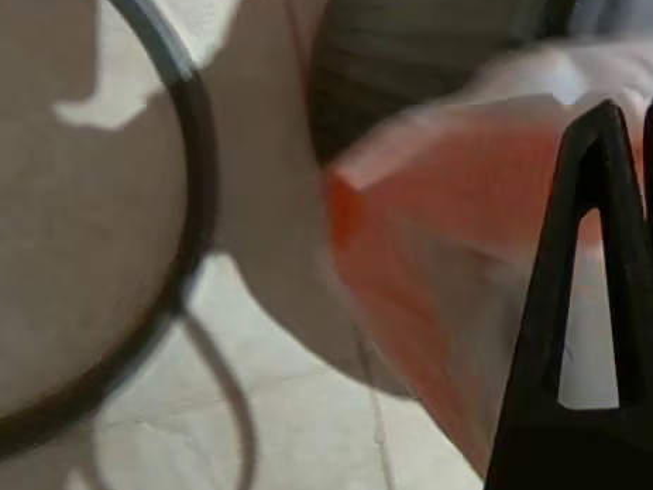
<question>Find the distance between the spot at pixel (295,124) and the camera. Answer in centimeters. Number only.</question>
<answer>44.2</answer>
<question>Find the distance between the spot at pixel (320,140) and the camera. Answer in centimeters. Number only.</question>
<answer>43.3</answer>
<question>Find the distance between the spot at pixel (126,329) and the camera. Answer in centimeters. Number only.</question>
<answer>45.2</answer>
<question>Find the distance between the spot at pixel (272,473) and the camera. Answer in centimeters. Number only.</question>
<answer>47.3</answer>
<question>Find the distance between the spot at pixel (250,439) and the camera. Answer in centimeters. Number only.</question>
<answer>46.8</answer>
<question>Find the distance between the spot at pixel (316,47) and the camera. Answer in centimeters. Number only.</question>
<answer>42.7</answer>
